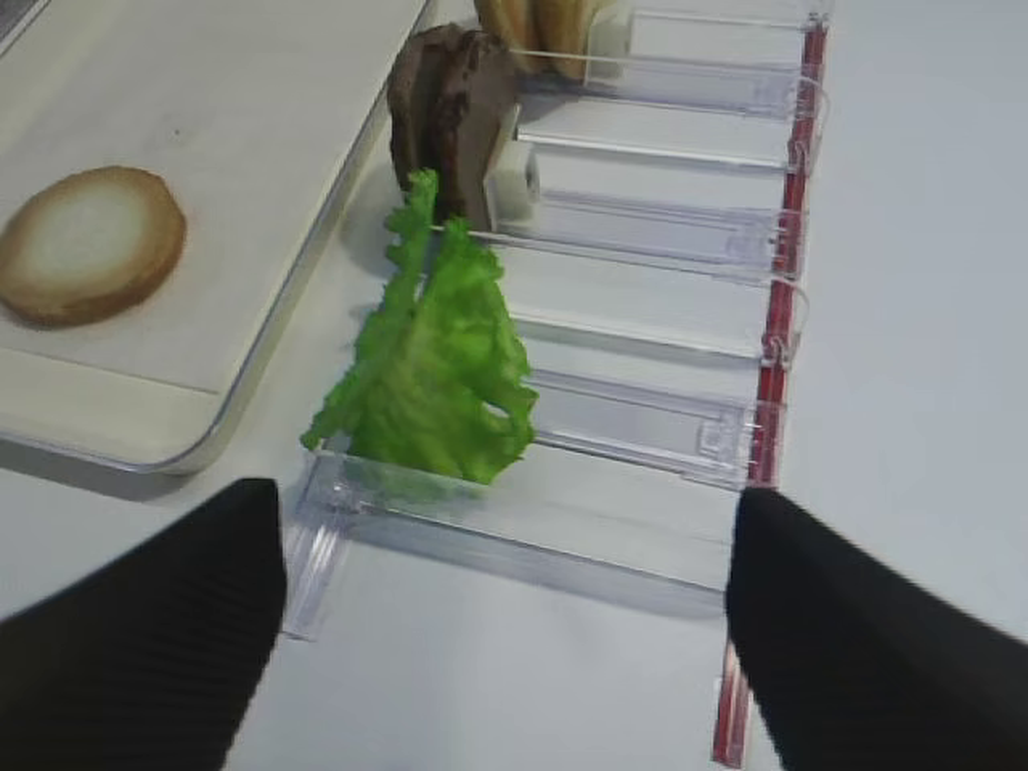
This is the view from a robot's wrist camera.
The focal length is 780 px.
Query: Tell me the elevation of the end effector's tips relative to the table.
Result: The drop is 18.9 cm.
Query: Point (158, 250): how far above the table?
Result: It's 1.9 cm up.
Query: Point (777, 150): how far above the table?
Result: Its height is 0.0 cm.
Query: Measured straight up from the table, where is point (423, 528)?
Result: It's 0.0 cm up.
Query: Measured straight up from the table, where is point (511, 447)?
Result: Its height is 4.4 cm.
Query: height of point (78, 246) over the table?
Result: It's 2.1 cm up.
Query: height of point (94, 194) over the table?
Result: It's 2.1 cm up.
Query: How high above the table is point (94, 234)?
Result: Its height is 2.1 cm.
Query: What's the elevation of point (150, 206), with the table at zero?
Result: Its height is 2.1 cm.
